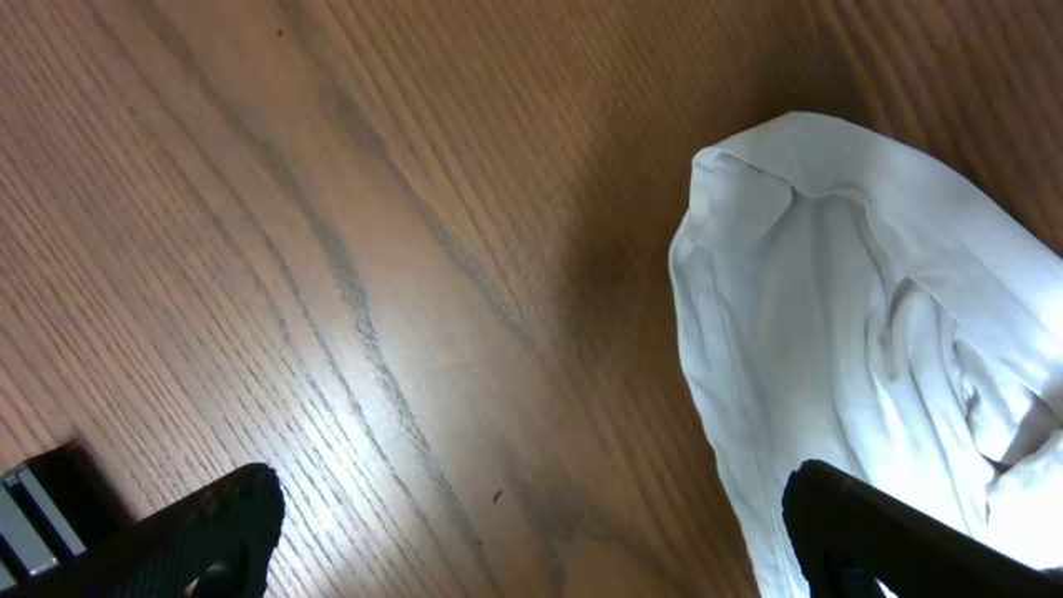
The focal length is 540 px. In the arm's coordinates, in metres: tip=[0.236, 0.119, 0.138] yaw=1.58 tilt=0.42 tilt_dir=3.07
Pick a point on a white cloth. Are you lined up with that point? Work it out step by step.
White cloth: pixel (869, 289)
Spot straight below the gripper: (520, 362)
Offset right in the image: about 0.158 m
Offset up in the image: about 0.035 m
Image right, in the arm's axes = (cos(yaw), sin(yaw)) = (cos(1.58), sin(1.58)) = (-0.009, 1.000)
Image up, in the arm's axes = (-sin(yaw), cos(yaw)) = (-1.000, -0.009)
Move = offset right * image right + offset up * image up = 0.158 * (-0.009, 1.000) + 0.035 * (-1.000, -0.009) = (-0.036, 0.158) m
Goal = tip + move = (0.236, 0.119) + (-0.036, 0.158) = (0.200, 0.277) m
Length of the move = sqrt((-0.036)^2 + 0.158^2) = 0.162 m
Lined up (within 0.02 m)? 0.162 >= 0.02, so no
